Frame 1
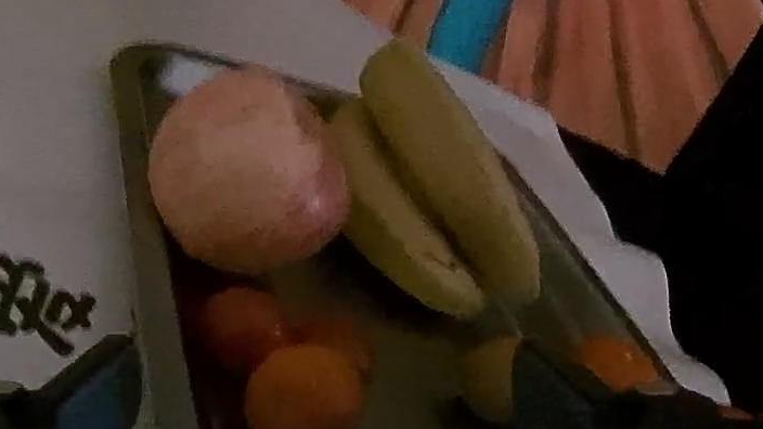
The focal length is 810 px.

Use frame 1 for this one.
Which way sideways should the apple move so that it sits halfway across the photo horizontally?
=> right
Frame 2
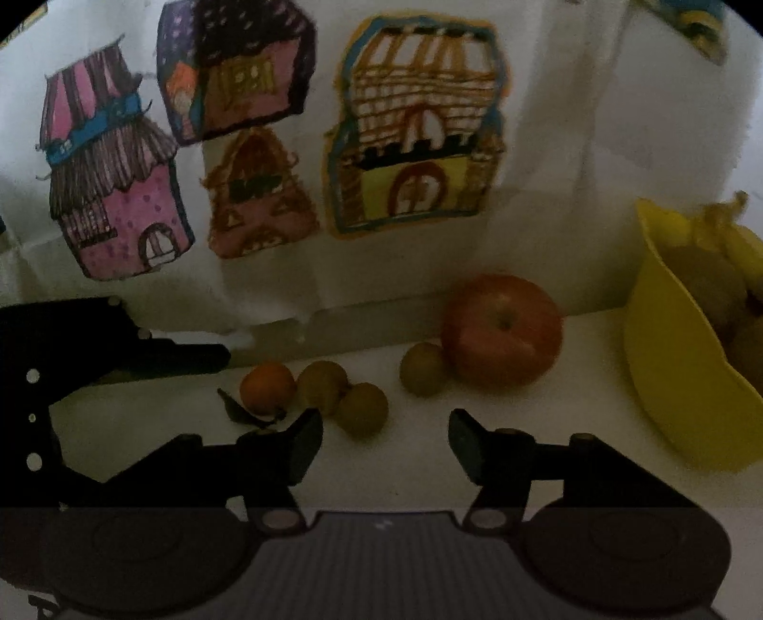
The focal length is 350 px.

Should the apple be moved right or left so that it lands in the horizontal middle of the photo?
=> left
